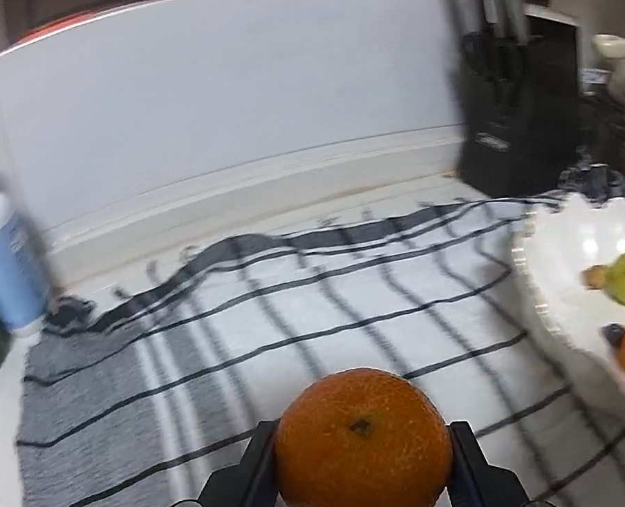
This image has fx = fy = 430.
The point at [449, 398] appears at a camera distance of 259mm.
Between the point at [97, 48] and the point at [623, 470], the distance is 524mm.
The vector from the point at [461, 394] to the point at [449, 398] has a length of 9mm.
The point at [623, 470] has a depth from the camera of 191mm.
